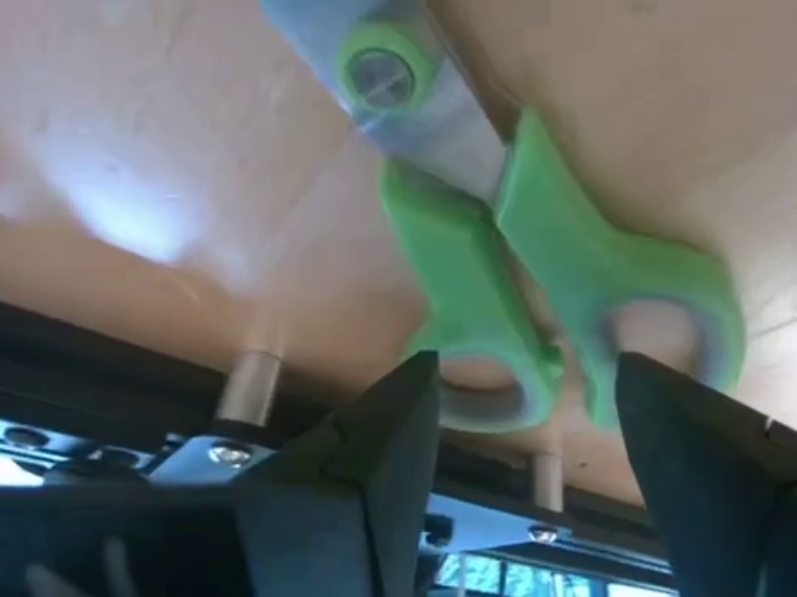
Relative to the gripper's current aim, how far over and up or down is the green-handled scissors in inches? 0.3 left, 1.6 up
